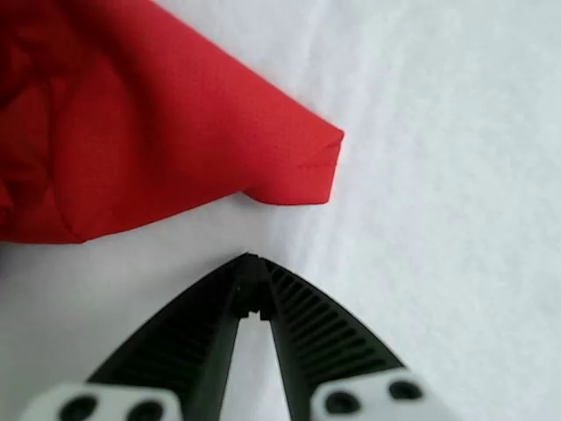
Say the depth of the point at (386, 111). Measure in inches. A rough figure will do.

5 inches

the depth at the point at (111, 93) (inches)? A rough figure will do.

5 inches

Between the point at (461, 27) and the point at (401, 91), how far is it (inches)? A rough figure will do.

1 inch

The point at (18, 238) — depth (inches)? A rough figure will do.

5 inches

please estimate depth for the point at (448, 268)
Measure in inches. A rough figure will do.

5 inches

